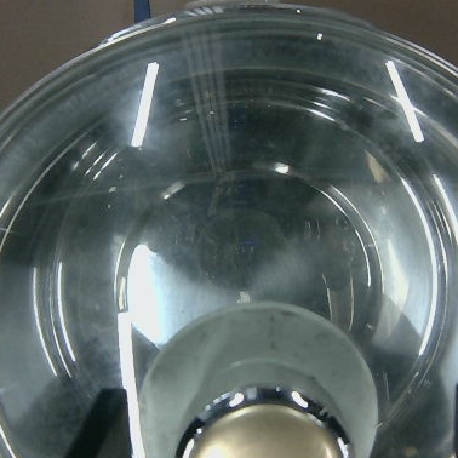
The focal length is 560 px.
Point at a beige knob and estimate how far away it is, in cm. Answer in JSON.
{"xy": [264, 445], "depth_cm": 13.4}
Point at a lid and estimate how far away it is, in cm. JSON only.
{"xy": [434, 244], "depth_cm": 23.3}
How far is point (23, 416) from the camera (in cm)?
21.0
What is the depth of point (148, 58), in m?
0.188
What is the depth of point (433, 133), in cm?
20.3
